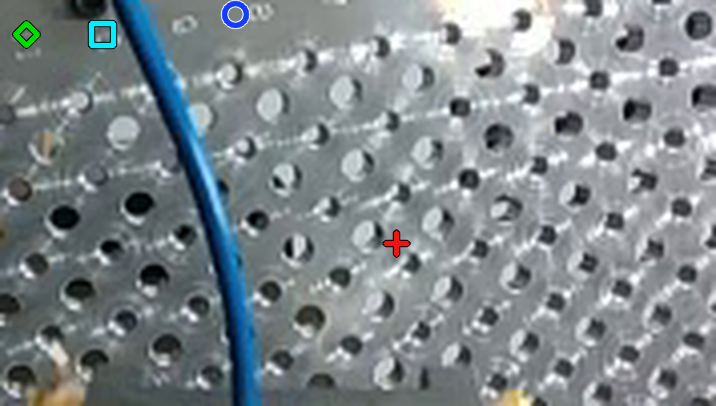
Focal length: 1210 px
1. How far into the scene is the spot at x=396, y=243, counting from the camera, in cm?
33.5 centimetres.
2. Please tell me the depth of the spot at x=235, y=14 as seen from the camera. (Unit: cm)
31.5 centimetres.
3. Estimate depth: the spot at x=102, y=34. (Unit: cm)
30.7 centimetres.
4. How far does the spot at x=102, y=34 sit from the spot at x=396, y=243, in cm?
9.7 centimetres.
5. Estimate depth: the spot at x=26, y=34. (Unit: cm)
30.3 centimetres.
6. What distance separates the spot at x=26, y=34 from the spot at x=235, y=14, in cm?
5.4 centimetres.
